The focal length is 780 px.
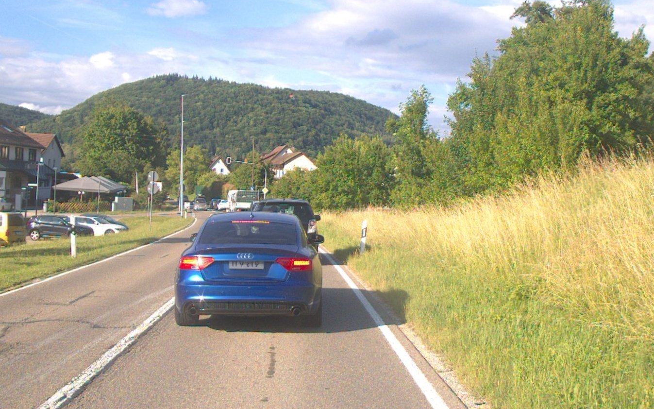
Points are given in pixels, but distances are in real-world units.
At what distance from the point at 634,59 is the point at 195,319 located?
29.1 metres

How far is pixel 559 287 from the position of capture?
1075 cm

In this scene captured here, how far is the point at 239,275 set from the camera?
891 centimetres

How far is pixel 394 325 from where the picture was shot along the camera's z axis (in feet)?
32.9

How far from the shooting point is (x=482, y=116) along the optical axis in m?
28.8

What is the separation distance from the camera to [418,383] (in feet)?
22.3

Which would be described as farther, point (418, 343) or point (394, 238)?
point (394, 238)

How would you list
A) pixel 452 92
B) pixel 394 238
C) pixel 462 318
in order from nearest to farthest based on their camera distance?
pixel 462 318, pixel 394 238, pixel 452 92

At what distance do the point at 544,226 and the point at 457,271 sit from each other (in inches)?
82.7

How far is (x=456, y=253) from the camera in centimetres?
1693

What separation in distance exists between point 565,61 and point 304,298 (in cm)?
2427

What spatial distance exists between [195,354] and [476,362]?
2.86 metres

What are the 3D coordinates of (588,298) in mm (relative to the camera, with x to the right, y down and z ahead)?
(3034, 1032, 9094)

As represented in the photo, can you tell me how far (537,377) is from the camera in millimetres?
6281

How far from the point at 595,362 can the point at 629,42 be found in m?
30.2

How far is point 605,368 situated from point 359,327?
389 cm

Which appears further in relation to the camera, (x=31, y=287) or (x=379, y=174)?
(x=379, y=174)

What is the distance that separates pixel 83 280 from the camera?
15316 millimetres

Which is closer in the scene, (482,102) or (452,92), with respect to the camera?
(482,102)

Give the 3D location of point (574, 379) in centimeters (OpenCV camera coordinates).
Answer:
(192, 129, 608)

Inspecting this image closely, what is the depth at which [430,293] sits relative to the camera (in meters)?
11.7

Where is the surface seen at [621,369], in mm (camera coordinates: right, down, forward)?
(2408, 1286, 6407)

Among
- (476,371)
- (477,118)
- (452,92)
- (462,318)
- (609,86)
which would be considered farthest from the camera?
(452,92)
